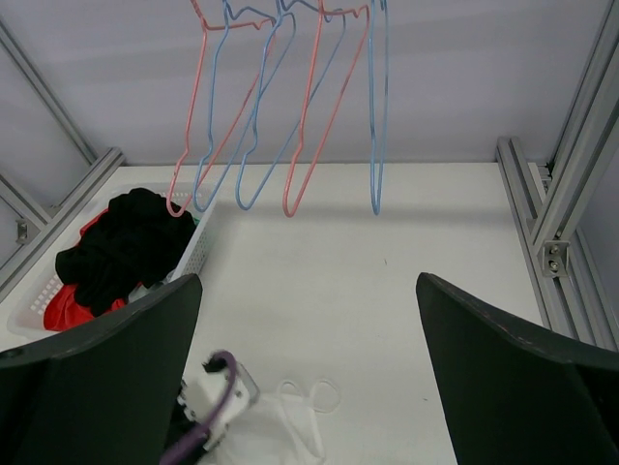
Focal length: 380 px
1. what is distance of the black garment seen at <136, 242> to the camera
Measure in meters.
Roughly 0.590 m
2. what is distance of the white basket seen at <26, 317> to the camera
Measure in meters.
Roughly 0.608 m
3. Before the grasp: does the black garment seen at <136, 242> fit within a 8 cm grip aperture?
No
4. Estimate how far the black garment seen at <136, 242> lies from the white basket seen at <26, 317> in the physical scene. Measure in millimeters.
Roughly 226 mm
